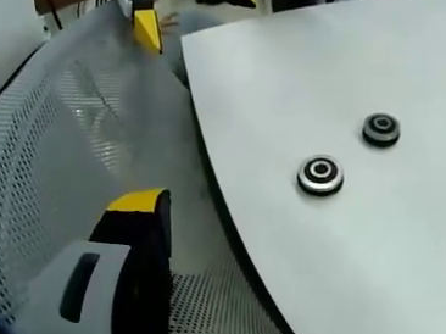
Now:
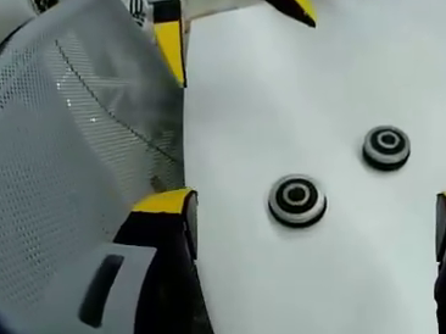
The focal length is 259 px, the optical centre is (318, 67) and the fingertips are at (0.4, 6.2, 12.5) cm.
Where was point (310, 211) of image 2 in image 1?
[333, 181]
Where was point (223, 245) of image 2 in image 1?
[261, 219]
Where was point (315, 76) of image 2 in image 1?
[307, 77]
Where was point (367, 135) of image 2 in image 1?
[365, 121]
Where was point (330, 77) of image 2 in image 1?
[322, 77]
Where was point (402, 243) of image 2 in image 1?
[407, 200]
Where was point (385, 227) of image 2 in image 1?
[391, 189]
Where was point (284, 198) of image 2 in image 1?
[311, 172]
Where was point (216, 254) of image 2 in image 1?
[253, 225]
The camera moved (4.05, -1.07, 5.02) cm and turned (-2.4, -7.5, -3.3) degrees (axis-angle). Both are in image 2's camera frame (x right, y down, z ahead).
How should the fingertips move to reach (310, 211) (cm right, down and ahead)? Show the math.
In image 1: (333, 181)
Lens distortion: noticeable, but triangulation still works here
With the camera's turn undone = (333, 181) rotated by (2.4, 7.5, 3.3) degrees = (361, 171)
Disparity in x = 361 − 310 = 51 px
Pixels from centre = 361 − 318 = 43 px
Depth = (focal length × move right − pixels from centre × move ahead) ÷ disparity = (259 × 4.05 − 43 × 5.02) ÷ 51 = (1048.95 − 215.86) ÷ 51 = 833.09 ÷ 51 = 16.3 cm
Right of the camera ≈ -0.5 cm
Down from the camera ≈ 10.2 cm
From the fingertips = (right, down, depth) − fingertips = (-0.5, 10.2, 16.3) − (0.4, 6.2, 12.5) = (-0.9, 4.0, 3.8) cm
Between the fingers? no
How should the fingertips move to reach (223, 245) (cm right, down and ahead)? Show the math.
In image 1: (261, 219)
Lens distortion: too large to triangulate
Depth by eye ≈ 14.9 cm
Right of the camera ≈ -7.0 cm
Down from the camera ≈ 13.2 cm
From the fingertips = (right, down, depth) − fingertips = (-7.0, 13.2, 14.9) − (0.4, 6.2, 12.5) = (-7.4, 7.0, 2.4) cm
Between the fingers? no
